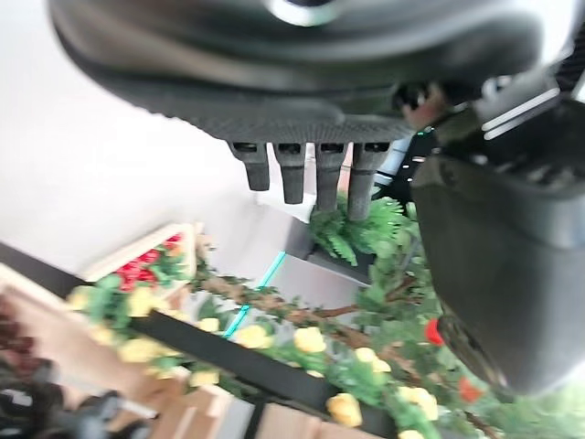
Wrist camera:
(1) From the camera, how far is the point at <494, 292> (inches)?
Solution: Its depth is about 2.6 inches.
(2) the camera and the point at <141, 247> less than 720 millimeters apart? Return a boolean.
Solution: false
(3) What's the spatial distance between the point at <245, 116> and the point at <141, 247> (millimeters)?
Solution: That's roughly 1113 millimeters.
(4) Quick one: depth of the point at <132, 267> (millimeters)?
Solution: It's about 1025 millimeters away.
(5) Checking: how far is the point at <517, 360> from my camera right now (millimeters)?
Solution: Depth: 71 millimeters.
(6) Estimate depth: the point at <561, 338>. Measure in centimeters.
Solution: The point at <561, 338> sits about 6.3 centimeters away.
